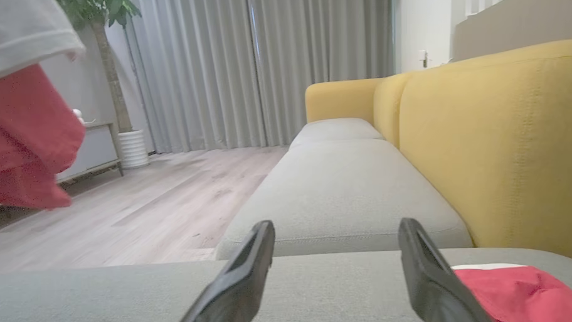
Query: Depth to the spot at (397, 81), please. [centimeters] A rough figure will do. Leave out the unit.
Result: 170
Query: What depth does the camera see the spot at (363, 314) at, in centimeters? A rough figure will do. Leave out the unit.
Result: 31
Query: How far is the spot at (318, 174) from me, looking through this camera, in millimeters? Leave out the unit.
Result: 974
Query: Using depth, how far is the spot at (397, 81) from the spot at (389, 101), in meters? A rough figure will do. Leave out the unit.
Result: 0.12
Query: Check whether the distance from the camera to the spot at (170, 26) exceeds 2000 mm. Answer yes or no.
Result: yes
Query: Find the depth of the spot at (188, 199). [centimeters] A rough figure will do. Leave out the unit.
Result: 213
